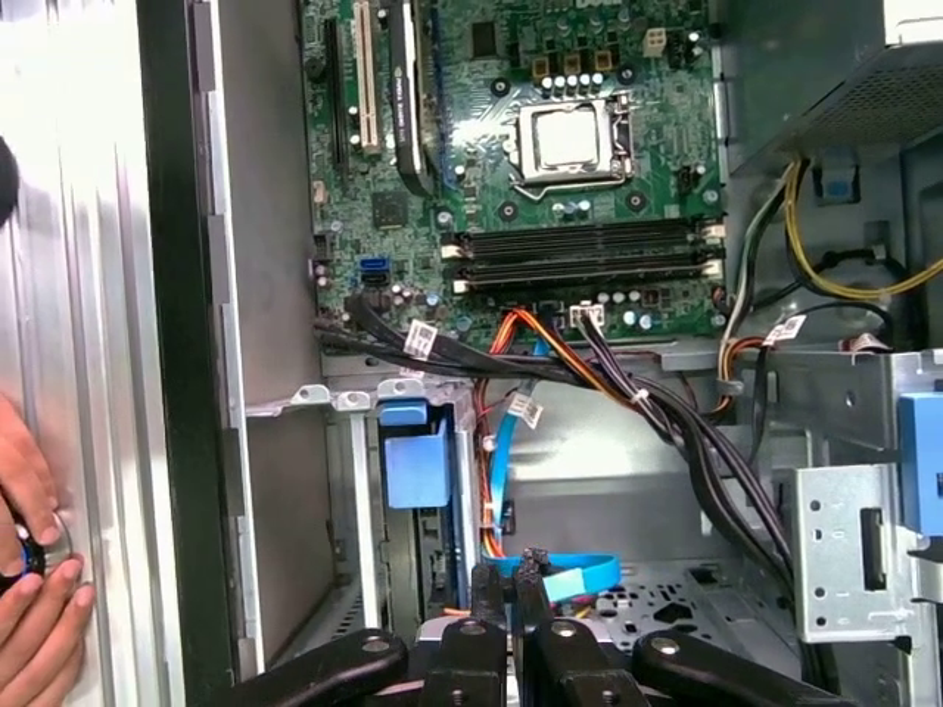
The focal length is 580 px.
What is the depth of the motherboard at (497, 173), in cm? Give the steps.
True size: about 24.5 cm
Edge pixels: (311, 173), (721, 173)
Apparent size = 721 - 311 = 410 px
Distance from the camera = focal length * true size / apparent size = 580 * 24.5 / 410 = 34.7 cm
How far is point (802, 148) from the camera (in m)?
0.304
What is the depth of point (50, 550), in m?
0.386
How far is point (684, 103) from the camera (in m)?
0.340
